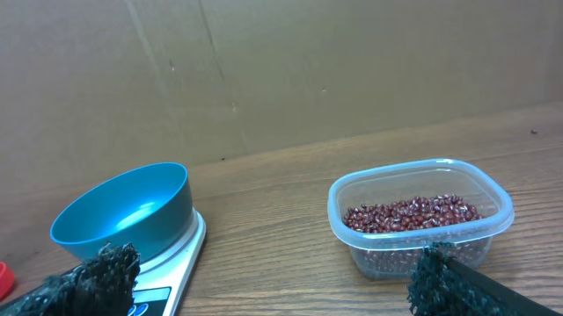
1. What's the along-axis gap between the gripper tips and the white scale located at <164, 275>? (Unit: inches)
6.8 inches
2. What's the along-axis gap between the gripper tips and the blue bowl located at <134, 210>? (Unit: inches)
11.3 inches
3. need to line the fingers up with the blue bowl, which way, left or right?
left
4. Using the camera on my hand, how far up or down is the white scale located at <164, 275> from where I point? (Unit: inches)
7.6 inches down
5. What's the horizontal offset of the white scale located at <164, 275> from the tool tip in this view? (Unit: inches)
5.3 inches to the left
